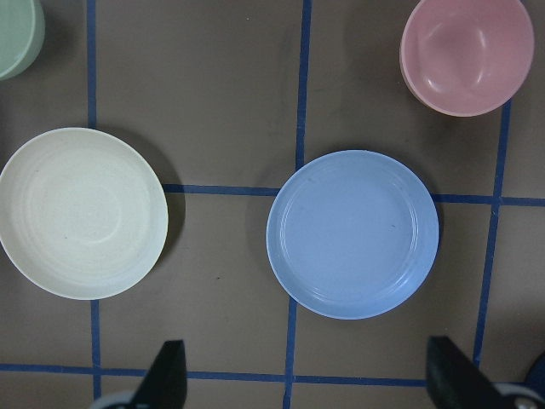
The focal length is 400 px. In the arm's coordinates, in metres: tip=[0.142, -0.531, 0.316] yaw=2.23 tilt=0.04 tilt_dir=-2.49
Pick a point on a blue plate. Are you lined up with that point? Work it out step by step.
Blue plate: at (352, 226)
Spot straight below the gripper: (285, 233)
Offset right in the picture ≈ 0.083 m
Offset up in the picture ≈ 0.006 m
Picture right, in the arm's axes = (cos(yaw), sin(yaw)) = (cos(2.23), sin(2.23)) = (-0.612, 0.790)
Picture up, in the arm's axes = (-sin(yaw), cos(yaw)) = (-0.790, -0.612)
Move = offset right × picture right + offset up × picture up = 0.083 × (-0.612, 0.790) + 0.006 × (-0.790, -0.612) = (-0.056, 0.062) m
Goal = tip + move = (0.142, -0.531) + (-0.056, 0.062) = (0.086, -0.469) m
Length of the move = √((-0.056)² + 0.062²) = 0.084 m
Lined up (within 0.02 m)? 0.084 ≥ 0.02, so no
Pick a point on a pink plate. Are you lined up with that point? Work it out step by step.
Pink plate: at (466, 53)
Spot straight below the gripper: (285, 233)
Offset right in the picture ≈ 0.207 m
Offset up in the picture ≈ 0.202 m
Picture right, in the arm's axes = (cos(yaw), sin(yaw)) = (cos(2.23), sin(2.23)) = (-0.612, 0.790)
Picture up, in the arm's axes = (-sin(yaw), cos(yaw)) = (-0.790, -0.612)
Move = offset right × picture right + offset up × picture up = 0.207 × (-0.612, 0.790) + 0.202 × (-0.790, -0.612) = (-0.286, 0.040) m
Goal = tip + move = (0.142, -0.531) + (-0.286, 0.040) = (-0.144, -0.491) m
Length of the move = √((-0.286)² + 0.040²) = 0.289 m
Lined up (within 0.02 m)? 0.289 ≥ 0.02, so no
